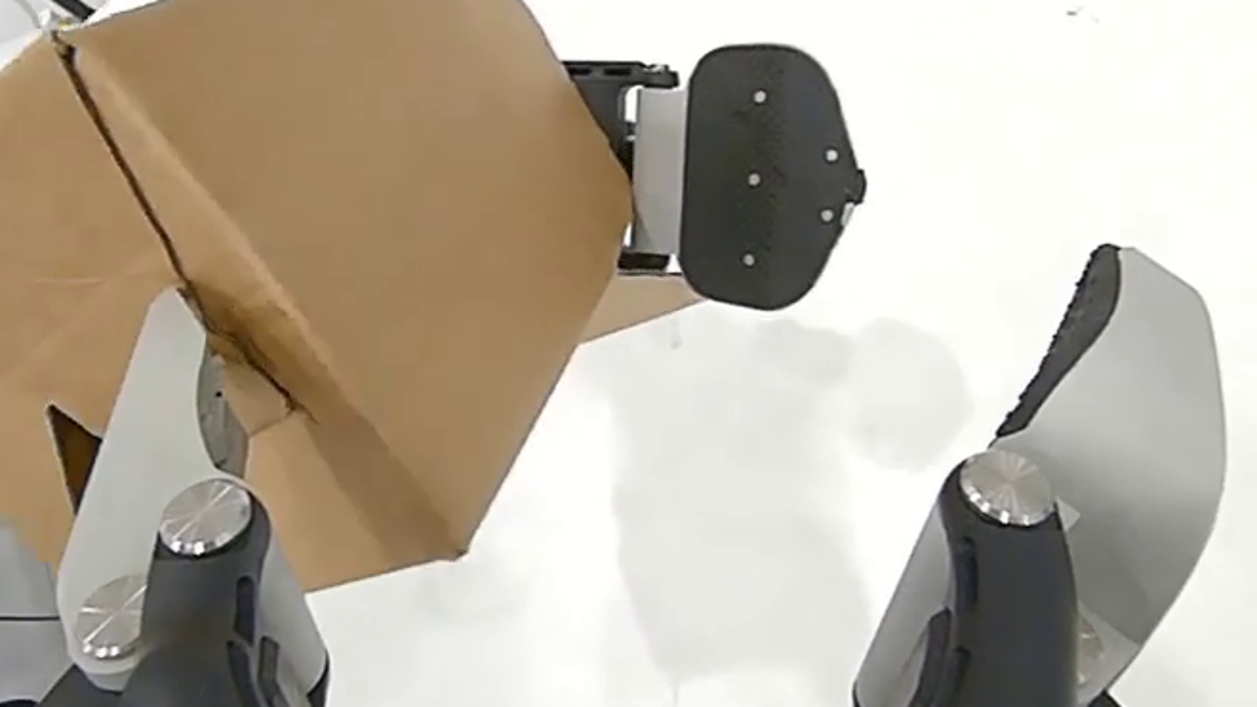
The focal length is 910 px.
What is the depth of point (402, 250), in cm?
14.2
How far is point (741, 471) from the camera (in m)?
0.365
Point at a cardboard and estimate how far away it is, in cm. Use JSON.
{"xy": [351, 143], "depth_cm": 14.1}
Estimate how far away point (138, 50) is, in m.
0.114
